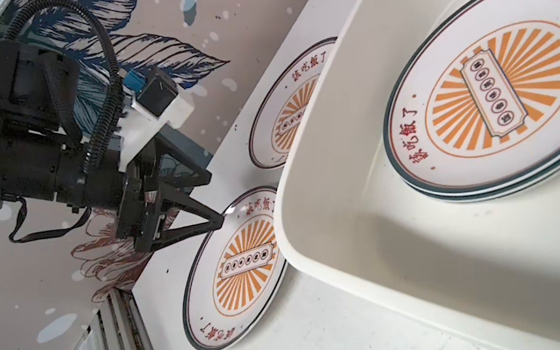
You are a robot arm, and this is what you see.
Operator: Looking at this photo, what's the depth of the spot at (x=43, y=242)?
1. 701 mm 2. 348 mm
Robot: 1. 701 mm
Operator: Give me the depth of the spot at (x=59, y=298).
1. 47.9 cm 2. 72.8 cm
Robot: 2. 72.8 cm
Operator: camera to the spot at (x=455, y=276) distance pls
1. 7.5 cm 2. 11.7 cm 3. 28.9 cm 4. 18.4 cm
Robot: 3. 28.9 cm
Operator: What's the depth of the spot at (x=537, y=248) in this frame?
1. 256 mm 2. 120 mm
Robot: 1. 256 mm
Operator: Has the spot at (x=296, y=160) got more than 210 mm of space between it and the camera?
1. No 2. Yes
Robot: 2. Yes
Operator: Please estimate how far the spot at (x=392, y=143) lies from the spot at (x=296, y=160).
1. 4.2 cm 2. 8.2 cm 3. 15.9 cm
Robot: 2. 8.2 cm
